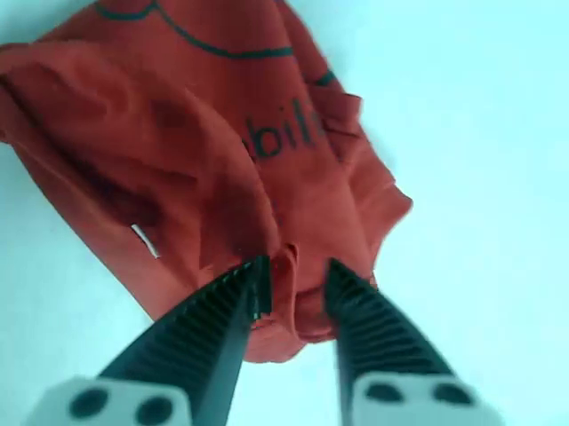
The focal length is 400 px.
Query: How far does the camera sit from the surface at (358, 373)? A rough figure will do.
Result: Roughly 8 cm.
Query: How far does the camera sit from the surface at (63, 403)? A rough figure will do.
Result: Roughly 7 cm.
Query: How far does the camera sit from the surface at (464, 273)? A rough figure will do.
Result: Roughly 21 cm.
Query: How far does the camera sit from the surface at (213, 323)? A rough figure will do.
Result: Roughly 10 cm.
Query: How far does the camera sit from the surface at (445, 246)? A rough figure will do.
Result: Roughly 21 cm.
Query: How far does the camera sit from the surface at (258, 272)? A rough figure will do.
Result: Roughly 13 cm.
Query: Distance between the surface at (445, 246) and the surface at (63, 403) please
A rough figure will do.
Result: It's about 18 cm.
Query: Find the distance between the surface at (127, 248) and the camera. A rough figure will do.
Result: Somewhere near 16 cm.
